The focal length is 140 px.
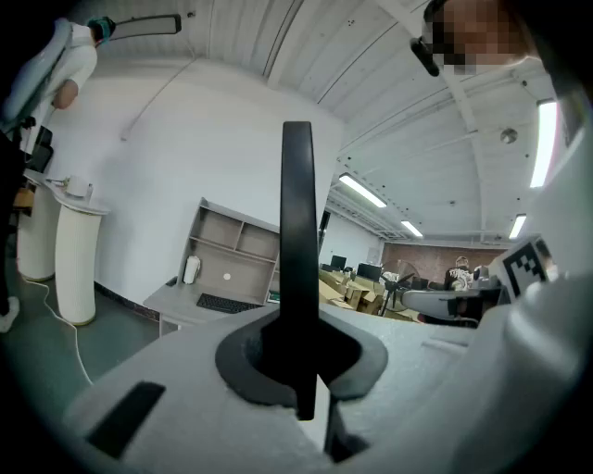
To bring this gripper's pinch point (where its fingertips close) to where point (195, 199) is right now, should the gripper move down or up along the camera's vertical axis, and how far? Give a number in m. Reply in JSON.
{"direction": "up", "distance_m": 0.314}

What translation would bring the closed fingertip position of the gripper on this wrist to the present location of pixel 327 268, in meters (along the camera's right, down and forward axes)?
(0.790, 0.813, 3.487)

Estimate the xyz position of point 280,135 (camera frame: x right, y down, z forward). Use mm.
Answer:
(-157, -919, 1122)

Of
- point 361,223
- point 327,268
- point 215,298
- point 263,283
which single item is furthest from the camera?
point 361,223

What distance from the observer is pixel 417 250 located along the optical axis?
424.8 cm

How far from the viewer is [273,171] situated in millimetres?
1110

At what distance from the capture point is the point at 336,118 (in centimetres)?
141.3

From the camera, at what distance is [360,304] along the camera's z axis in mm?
2281

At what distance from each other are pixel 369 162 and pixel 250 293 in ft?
8.54

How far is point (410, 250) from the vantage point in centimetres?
446.2

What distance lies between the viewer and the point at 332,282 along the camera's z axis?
2.36 metres

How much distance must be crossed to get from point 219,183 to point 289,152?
3.534 feet

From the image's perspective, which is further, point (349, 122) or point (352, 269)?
point (352, 269)

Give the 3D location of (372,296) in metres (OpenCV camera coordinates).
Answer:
(1.293, 1.067, 2.144)

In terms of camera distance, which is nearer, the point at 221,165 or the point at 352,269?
the point at 221,165

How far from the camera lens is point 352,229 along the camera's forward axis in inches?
185.16

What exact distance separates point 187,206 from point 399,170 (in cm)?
295.6

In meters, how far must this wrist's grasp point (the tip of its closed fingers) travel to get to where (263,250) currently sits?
1.03

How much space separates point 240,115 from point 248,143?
314mm

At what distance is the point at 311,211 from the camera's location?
0.08 metres

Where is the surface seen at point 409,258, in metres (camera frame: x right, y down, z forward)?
(4.198, 0.883, 4.410)

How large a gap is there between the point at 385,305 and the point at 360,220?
3196 mm

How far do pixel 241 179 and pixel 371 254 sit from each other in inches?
212.56

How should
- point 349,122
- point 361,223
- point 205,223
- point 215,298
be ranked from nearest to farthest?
point 215,298 → point 205,223 → point 349,122 → point 361,223

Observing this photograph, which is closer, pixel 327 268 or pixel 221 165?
pixel 221 165

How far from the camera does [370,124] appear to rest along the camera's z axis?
1423 millimetres

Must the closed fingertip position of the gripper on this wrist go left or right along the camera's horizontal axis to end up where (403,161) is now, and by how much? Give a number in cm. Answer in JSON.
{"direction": "right", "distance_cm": 168.8}
